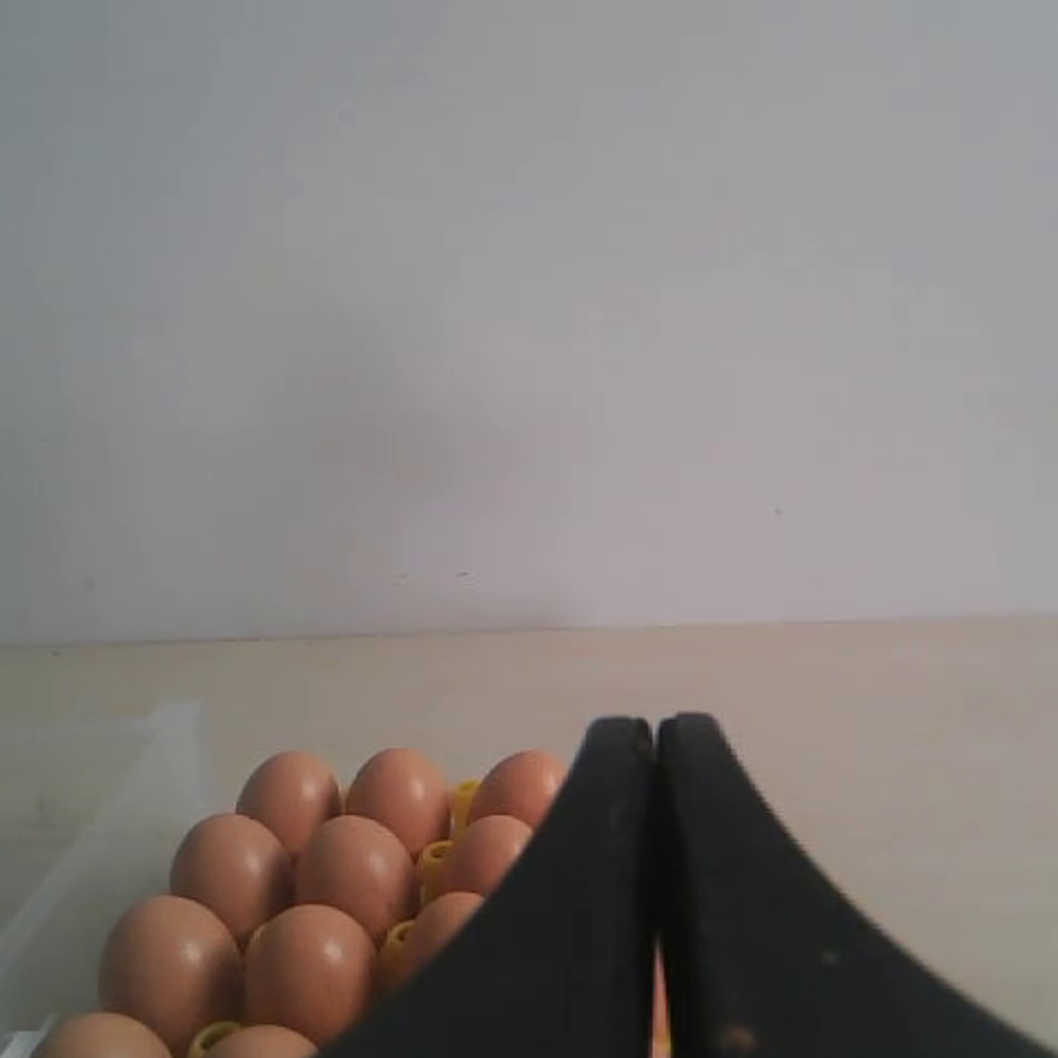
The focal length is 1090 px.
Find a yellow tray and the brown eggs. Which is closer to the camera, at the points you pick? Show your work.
Yellow tray: pixel (437, 865), depth ≈ 42.0 cm
Brown eggs: pixel (310, 970), depth ≈ 34.3 cm
Compare the depths: 34.3 < 42.0
Closer to the camera: brown eggs
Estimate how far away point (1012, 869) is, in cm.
48.2
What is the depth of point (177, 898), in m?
0.374
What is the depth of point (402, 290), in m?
0.654
